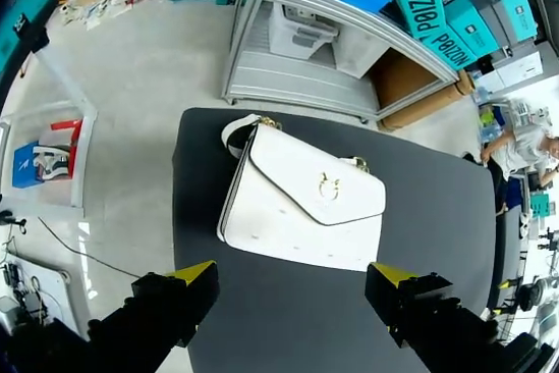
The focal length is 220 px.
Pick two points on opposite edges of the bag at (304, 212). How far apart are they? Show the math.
Real size: about 12.8 cm
Edge pixels: (289, 260), (325, 151)
Size in pixels = sqrt((325 - 289)^2 + (260 - 151)^2) = 115 px
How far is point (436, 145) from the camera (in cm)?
179.6
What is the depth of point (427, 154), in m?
0.433
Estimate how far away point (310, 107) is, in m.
1.186
